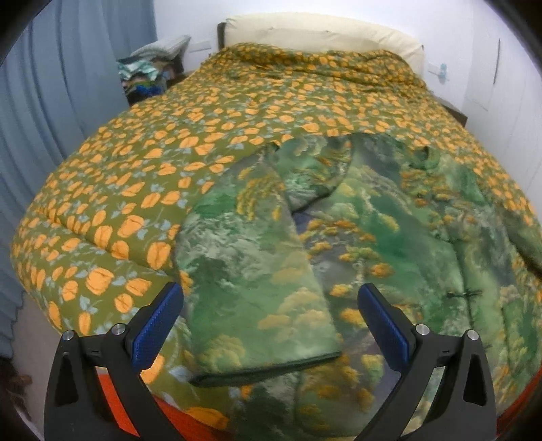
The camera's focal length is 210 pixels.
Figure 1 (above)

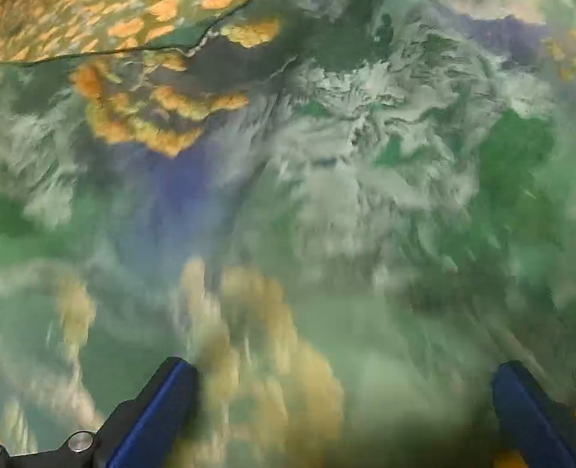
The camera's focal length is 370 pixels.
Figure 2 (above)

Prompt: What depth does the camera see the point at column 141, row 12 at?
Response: 416 mm.

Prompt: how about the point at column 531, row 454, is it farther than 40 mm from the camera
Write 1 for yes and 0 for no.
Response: 1

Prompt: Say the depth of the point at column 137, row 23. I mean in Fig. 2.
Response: 392 mm.

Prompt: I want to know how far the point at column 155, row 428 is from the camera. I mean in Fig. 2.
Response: 80 mm.

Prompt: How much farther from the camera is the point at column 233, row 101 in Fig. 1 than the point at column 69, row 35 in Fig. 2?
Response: 186 mm.

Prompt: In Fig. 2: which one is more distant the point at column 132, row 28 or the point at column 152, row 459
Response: The point at column 132, row 28.

